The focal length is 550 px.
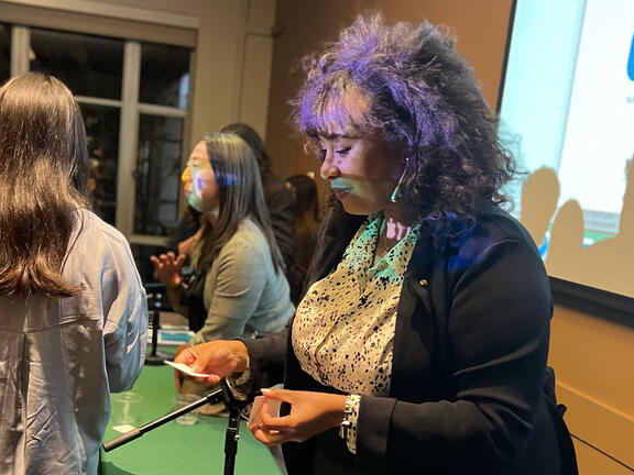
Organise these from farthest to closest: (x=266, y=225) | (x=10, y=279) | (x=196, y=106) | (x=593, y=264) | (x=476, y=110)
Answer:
1. (x=196, y=106)
2. (x=266, y=225)
3. (x=593, y=264)
4. (x=10, y=279)
5. (x=476, y=110)

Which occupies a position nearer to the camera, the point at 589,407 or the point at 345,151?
the point at 345,151

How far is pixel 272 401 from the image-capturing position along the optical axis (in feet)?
3.06

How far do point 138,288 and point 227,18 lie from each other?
4.94 metres

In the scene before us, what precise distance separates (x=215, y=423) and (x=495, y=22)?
6.58ft

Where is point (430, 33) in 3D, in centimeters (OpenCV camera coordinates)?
(19, -34, 94)

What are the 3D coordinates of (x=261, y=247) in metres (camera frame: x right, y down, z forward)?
(-0.21, 0.04, 2.10)

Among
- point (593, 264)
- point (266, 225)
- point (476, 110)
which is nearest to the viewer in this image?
point (476, 110)

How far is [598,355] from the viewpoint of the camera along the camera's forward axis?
1780 mm

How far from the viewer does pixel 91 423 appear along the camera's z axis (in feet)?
4.10

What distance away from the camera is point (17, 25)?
5194 millimetres

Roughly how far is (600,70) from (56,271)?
172 cm

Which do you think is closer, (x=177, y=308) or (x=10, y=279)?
(x=10, y=279)

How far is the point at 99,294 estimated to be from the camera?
119 cm

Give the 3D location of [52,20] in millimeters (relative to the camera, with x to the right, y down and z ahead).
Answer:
(-2534, -2082, 5192)

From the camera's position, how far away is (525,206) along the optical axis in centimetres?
212

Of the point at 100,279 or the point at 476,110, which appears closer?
the point at 476,110

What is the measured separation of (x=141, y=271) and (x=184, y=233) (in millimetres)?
1935

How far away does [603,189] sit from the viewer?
5.75 ft

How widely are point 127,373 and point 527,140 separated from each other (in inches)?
65.5

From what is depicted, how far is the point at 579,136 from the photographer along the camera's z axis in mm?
1887

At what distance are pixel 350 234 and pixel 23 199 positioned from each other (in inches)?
27.1

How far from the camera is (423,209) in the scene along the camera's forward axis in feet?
3.09
